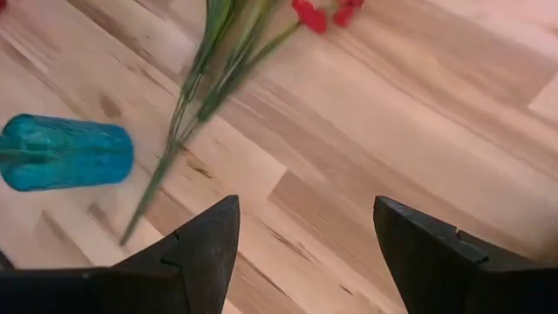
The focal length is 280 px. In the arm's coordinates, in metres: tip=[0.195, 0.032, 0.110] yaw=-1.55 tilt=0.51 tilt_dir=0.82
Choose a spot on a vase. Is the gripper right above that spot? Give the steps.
Vase: pixel (65, 152)
Spot straight below the gripper: (355, 179)
Error right in the image ≈ -0.225 m
Error up in the image ≈ 0.022 m
Image right, in the arm's axes = (cos(yaw), sin(yaw)) = (cos(-1.55), sin(-1.55)) = (0.021, -1.000)
Image up, in the arm's axes = (-sin(yaw), cos(yaw)) = (1.000, 0.021)
Move = error right × image right + error up × image up = -0.225 × (0.021, -1.000) + 0.022 × (1.000, 0.021) = (0.017, 0.225) m
Target = tip + move = (0.195, 0.032) + (0.017, 0.225) = (0.212, 0.257) m
Distance to move = √(0.017² + 0.225²) = 0.226 m
Lined up (within 0.02 m)? 0.226 ≥ 0.02, so no
